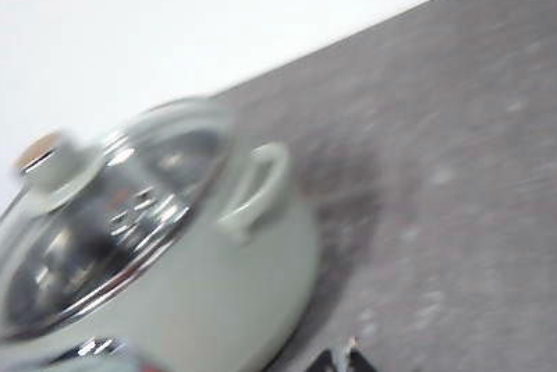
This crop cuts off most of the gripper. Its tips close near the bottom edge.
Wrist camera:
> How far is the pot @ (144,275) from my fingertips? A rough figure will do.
260 mm.
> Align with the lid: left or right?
Left.
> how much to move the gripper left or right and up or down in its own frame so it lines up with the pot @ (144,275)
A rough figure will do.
Left: 114 mm, then down: 77 mm.
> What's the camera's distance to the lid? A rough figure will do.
519 mm.
